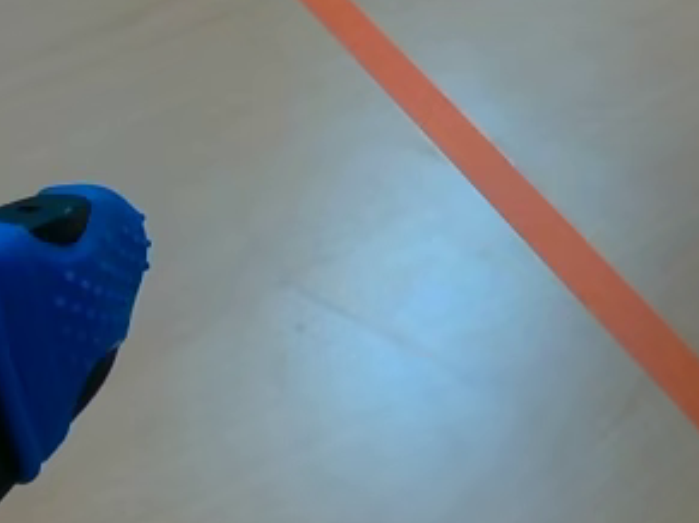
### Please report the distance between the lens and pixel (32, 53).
Pixel (32, 53) sits about 43.1 cm away.

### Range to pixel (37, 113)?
Approximately 41.0 cm.

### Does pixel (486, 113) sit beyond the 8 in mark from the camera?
Yes

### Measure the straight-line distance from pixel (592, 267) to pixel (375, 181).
approx 9.3 cm

